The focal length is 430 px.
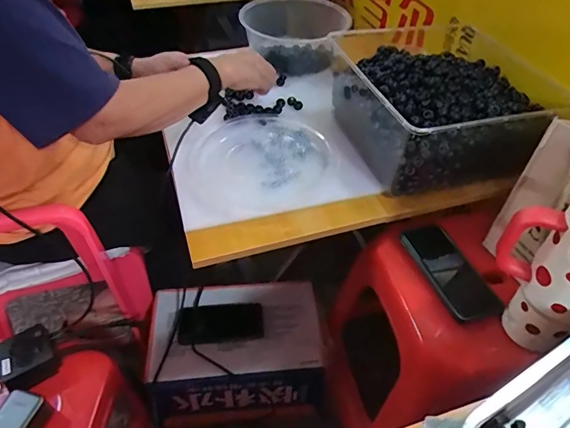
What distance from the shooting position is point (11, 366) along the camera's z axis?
0.663m

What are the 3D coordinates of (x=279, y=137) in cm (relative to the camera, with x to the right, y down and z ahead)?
(-1.0, -13.5, 76.1)

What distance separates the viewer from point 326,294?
1012 millimetres

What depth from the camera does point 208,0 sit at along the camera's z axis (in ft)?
3.844

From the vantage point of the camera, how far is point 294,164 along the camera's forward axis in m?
0.716

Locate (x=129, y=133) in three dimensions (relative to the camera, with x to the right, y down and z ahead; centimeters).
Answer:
(-21.9, -11.4, 61.0)

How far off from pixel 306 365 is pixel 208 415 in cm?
24.2

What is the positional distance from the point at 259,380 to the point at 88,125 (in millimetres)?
519

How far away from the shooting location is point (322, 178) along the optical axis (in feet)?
2.277

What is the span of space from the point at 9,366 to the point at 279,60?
708 millimetres

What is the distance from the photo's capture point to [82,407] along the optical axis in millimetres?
680

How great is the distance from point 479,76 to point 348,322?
21.61 inches

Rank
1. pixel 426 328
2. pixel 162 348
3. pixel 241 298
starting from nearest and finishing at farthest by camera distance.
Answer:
1. pixel 426 328
2. pixel 162 348
3. pixel 241 298

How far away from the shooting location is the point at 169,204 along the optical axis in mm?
747

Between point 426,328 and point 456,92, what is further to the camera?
point 456,92

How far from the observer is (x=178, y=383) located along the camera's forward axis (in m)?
0.768

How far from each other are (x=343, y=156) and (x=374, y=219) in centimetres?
12.0

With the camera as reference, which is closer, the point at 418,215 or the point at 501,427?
the point at 501,427

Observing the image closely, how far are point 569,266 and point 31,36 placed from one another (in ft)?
2.147

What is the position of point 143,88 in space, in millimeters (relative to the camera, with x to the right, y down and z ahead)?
(-196, -174, 602)

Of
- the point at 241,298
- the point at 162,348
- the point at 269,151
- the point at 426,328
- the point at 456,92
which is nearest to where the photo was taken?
the point at 426,328

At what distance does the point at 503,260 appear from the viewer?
486 mm
